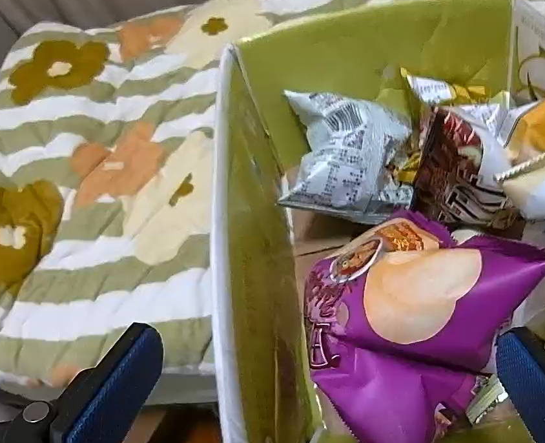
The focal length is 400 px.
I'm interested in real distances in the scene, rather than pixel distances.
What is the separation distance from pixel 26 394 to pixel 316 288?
25.02 inches

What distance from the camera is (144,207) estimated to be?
0.668 m

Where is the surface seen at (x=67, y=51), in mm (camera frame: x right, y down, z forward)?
(-594, -469, 949)

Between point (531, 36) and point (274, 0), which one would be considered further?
point (274, 0)

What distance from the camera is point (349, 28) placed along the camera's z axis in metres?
0.282

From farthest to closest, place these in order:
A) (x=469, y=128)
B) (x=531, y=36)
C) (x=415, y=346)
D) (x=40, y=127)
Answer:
(x=40, y=127)
(x=531, y=36)
(x=469, y=128)
(x=415, y=346)

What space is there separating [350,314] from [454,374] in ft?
0.160

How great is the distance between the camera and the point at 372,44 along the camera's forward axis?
28.6 cm

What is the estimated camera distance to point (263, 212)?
0.813 feet

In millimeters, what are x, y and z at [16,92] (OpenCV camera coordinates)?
(-685, -331, 852)

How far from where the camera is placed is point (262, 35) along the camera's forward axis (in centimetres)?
28.5

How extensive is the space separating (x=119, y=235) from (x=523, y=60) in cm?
62.5

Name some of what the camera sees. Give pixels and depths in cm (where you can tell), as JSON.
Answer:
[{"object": "green-lined cardboard box", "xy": [254, 234]}, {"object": "purple chip bag", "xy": [409, 312], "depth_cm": 13.4}]

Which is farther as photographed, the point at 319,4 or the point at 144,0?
the point at 144,0

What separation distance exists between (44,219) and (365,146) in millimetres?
672

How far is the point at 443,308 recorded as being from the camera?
0.421 feet

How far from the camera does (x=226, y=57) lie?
10.82 inches

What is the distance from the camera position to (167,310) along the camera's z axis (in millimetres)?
522
